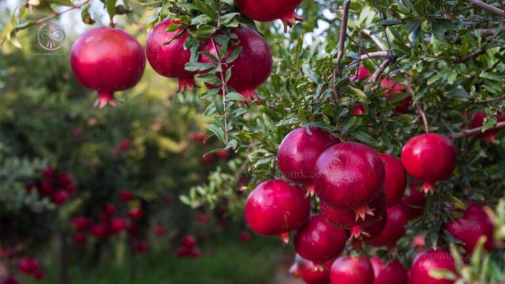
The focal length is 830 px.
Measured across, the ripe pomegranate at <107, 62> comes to 9.2 cm.
